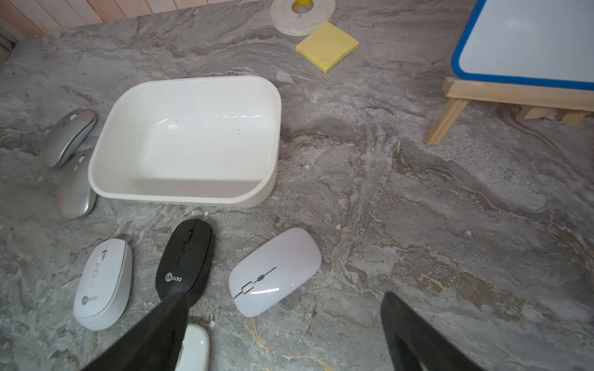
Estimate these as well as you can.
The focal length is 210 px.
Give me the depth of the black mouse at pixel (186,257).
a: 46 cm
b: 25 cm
b
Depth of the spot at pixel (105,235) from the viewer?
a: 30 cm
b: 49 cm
a
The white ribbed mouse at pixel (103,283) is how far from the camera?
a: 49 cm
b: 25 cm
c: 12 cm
b
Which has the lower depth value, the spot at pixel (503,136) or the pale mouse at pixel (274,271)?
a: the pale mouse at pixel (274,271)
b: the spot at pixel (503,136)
a
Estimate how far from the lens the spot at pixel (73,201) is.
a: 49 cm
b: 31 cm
b
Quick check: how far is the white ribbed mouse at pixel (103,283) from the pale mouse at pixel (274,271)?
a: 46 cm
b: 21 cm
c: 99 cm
b
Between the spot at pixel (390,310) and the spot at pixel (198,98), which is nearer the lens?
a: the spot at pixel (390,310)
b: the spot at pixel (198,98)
a
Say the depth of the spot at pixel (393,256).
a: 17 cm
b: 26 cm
b
